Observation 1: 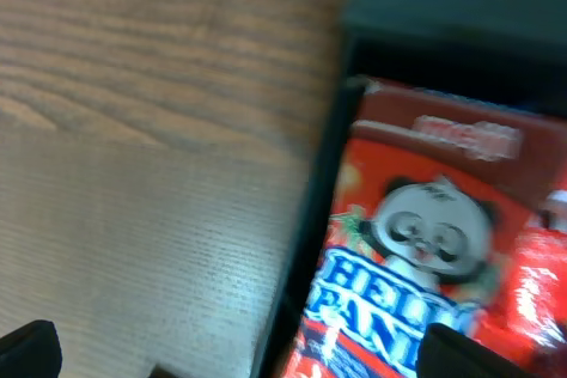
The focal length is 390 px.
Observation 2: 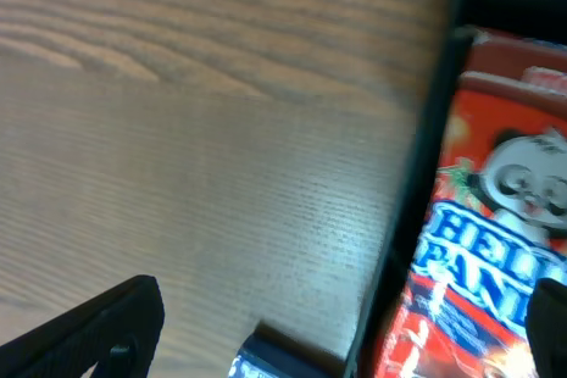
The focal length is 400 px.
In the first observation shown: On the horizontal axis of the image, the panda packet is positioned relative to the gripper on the right.
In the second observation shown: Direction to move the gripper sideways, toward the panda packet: right.
